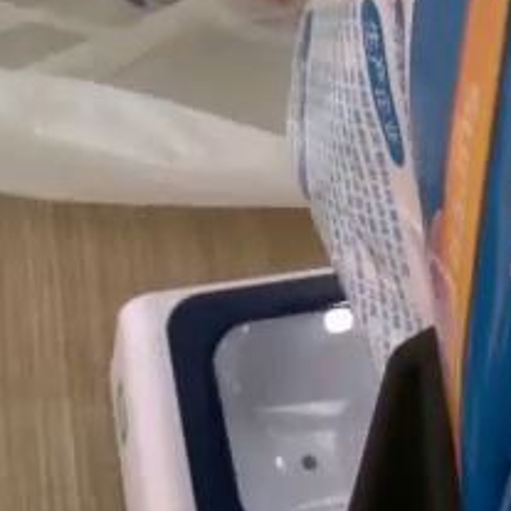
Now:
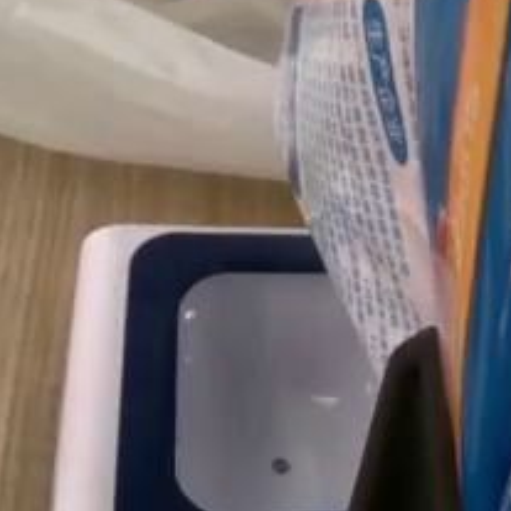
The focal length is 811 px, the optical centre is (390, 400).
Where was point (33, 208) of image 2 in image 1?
[50, 259]
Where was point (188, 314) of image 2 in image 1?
[223, 365]
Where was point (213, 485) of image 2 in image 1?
[270, 506]
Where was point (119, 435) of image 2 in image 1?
[189, 477]
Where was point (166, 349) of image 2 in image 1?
[211, 398]
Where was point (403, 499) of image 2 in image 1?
on the gripper
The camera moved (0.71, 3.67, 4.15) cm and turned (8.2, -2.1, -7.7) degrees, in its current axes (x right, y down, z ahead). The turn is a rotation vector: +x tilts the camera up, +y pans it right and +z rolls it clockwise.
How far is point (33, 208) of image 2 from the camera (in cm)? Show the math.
Same point in image 1: (50, 259)
Lens distortion: small
Corrected for the turn = (50, 259) rotated by (-8.2, 2.1, 7.7) degrees = (104, 337)
Disparity in y = 337 - 208 = 129 px
Pixels from centre = 337 - 400 = -63 px
Depth = (focal length * move down - pixels from centre * move ahead) / disparity = (811 * 3.67 - (-63) * 4.15) / 129 = (2976.37 - (-261.45)) / 129 = 3237.82 / 129 = 25.1 cm
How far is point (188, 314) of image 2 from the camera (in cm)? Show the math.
Same point in image 1: (223, 365)
Lens distortion: small
Corrected for the turn = (223, 365) rotated by (-8.2, 2.1, 7.7) degrees = (252, 461)
Disparity in y = 461 - 314 = 147 px
Pixels from centre = 461 - 400 = 61 px
Depth = (focal length * move down - pixels from centre * move ahead) / disparity = (811 * 3.67 - 61 * 4.15) / 147 = (2976.37 - 253.15) / 147 = 2723.22 / 147 = 18.5 cm
